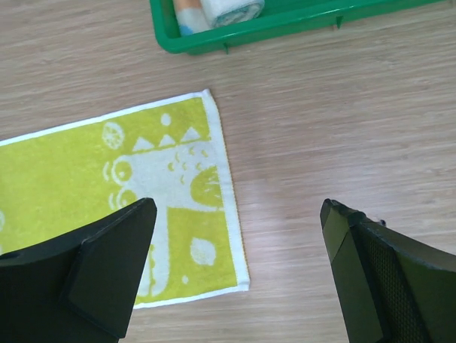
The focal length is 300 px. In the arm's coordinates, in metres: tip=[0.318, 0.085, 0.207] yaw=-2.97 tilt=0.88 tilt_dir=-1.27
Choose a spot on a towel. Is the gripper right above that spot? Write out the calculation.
Towel: at (226, 7)
Where the gripper would land: (265, 186)
Offset right in the image ≈ -0.035 m
Offset up in the image ≈ 0.178 m
Image right, in the arm's axes = (cos(yaw), sin(yaw)) = (cos(-2.97), sin(-2.97)) = (-0.985, -0.171)
Image up, in the arm's axes = (-sin(yaw), cos(yaw)) = (0.171, -0.985)
Move = offset right * image right + offset up * image up = -0.035 * (-0.985, -0.171) + 0.178 * (0.171, -0.985) = (0.065, -0.169) m
New position = tip + move = (0.318, 0.085) + (0.065, -0.169) = (0.383, -0.084) m
Length of the move = sqrt(0.065^2 + (-0.169)^2) = 0.181 m
Lined up (within 0.02 m)? 0.181 >= 0.02, so no
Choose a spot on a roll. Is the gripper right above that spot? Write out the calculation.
Roll: at (190, 13)
Where the gripper would land: (265, 186)
Offset right in the image ≈ -0.080 m
Offset up in the image ≈ 0.187 m
Image right, in the arm's axes = (cos(yaw), sin(yaw)) = (cos(-2.97), sin(-2.97)) = (-0.985, -0.171)
Image up, in the arm's axes = (-sin(yaw), cos(yaw)) = (0.171, -0.985)
Move = offset right * image right + offset up * image up = -0.080 * (-0.985, -0.171) + 0.187 * (0.171, -0.985) = (0.111, -0.171) m
New position = tip + move = (0.318, 0.085) + (0.111, -0.171) = (0.429, -0.086) m
Length of the move = sqrt(0.111^2 + (-0.171)^2) = 0.204 m
Lined up (within 0.02 m)? 0.204 >= 0.02, so no
